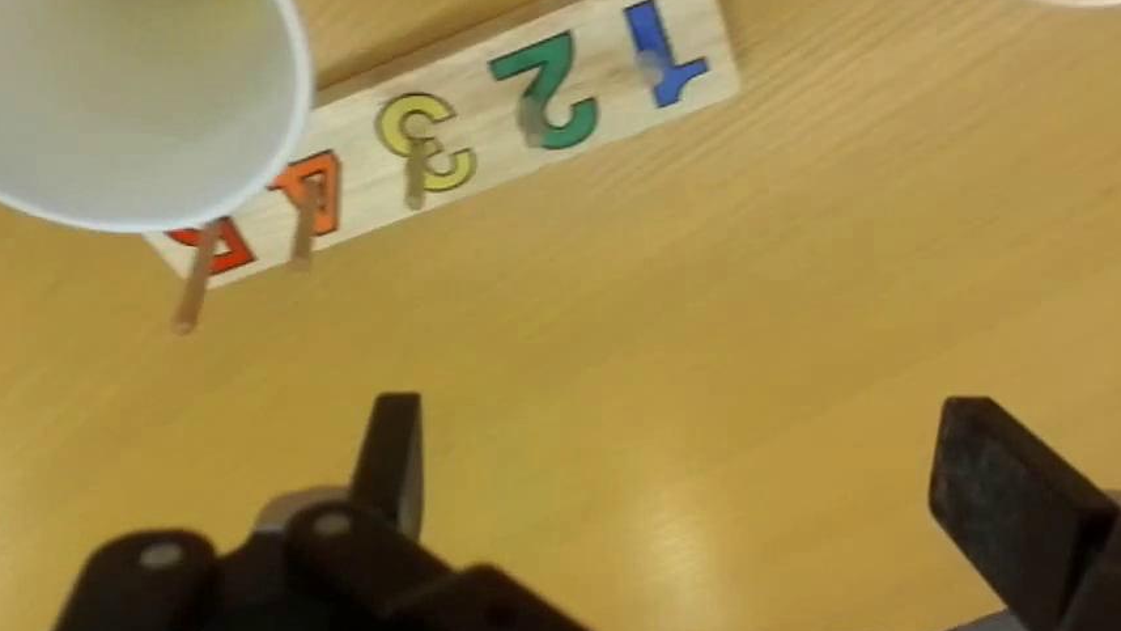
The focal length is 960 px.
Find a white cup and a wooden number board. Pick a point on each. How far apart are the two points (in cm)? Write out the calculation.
White cup: at (51, 80), depth ≈ 23.5 cm
Wooden number board: at (627, 43), depth ≈ 30.5 cm
Gap in the image plane ≈ 15.2 cm
Depth gap = 30.5 − 23.5 = 7.0 cm
Distance = √(gap in the image plane² + depth gap²) = √(15.2² + 7.0²) = 16.7 cm
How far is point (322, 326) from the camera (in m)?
0.407
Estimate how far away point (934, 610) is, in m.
0.605
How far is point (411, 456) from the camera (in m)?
0.137
